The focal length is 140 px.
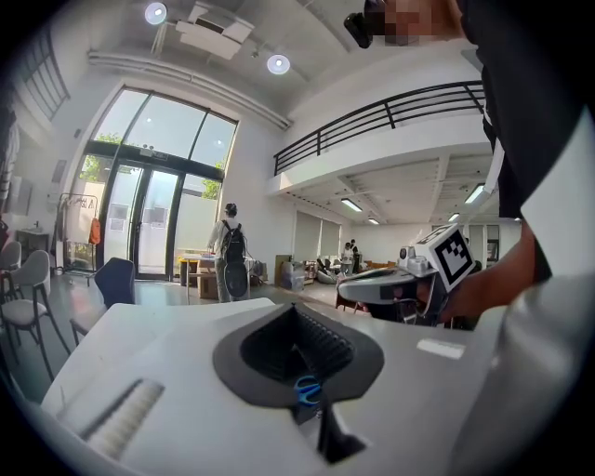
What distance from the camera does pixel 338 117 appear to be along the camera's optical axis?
2563 mm

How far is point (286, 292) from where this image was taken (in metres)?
3.439

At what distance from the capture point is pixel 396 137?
60.40 inches

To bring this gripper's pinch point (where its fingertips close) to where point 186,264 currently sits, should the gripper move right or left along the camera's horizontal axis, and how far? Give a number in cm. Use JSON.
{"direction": "left", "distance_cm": 224.3}

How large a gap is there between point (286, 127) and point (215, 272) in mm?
4705

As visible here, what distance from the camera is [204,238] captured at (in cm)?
303.3

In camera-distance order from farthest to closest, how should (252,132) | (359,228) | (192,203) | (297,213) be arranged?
(359,228)
(297,213)
(252,132)
(192,203)

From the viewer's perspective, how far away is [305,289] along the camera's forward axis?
4125 millimetres

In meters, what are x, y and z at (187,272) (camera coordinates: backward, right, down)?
(-1.934, -1.743, 0.618)

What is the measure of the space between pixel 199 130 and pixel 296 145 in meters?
2.614

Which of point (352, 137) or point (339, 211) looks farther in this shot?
point (339, 211)

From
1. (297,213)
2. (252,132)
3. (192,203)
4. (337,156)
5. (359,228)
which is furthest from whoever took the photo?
(359,228)

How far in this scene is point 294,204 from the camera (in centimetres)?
470.6

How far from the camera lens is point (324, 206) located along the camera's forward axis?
17.821 feet

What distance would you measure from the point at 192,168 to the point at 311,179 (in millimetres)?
2774

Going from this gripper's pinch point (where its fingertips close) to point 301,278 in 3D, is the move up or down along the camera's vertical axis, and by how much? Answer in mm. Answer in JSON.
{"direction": "down", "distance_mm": 1272}

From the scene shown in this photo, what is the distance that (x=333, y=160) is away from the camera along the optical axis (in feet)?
7.655

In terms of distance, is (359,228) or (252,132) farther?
(359,228)

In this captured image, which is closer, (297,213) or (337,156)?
(337,156)

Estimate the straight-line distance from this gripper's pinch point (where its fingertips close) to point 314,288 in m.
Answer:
4.591

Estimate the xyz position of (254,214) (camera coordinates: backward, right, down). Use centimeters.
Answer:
(-370.9, -108.3, -56.7)

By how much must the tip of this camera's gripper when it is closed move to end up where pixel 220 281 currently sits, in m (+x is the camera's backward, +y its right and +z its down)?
(-1.764, -1.084, 0.625)

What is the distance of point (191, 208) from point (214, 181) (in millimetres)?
886

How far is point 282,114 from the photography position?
3870mm

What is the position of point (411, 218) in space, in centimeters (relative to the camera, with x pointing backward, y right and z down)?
(-475.9, 478.8, -70.2)

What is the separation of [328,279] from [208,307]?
5.049 meters

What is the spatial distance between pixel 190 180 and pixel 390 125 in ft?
13.947
